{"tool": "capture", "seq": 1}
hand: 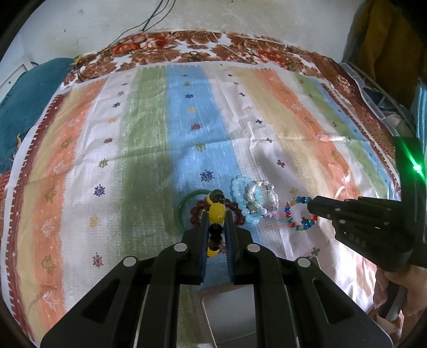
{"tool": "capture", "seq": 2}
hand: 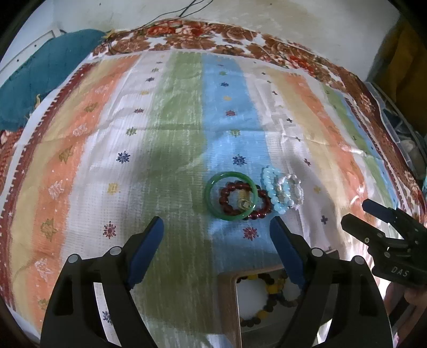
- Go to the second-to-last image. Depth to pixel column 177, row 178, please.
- Around 26.1 cm.
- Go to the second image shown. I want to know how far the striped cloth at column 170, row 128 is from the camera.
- Approximately 27.6 cm.
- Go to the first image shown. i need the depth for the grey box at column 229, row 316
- It's roughly 13.1 cm from the lens.
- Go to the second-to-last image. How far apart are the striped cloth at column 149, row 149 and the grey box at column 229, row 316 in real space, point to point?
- About 28.6 cm apart.
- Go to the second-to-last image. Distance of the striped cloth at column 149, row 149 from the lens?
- 28.2 cm from the camera.
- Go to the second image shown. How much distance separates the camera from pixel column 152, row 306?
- About 13.6 cm from the camera.
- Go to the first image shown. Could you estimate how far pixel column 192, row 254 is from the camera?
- About 7.5 cm.
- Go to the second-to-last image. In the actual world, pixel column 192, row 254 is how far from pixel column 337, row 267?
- Roughly 27.9 cm.
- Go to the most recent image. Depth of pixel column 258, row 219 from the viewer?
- Close to 22.4 cm.
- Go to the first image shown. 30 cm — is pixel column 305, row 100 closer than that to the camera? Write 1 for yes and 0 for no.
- 0
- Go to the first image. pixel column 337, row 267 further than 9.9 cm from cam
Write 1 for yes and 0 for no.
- 1
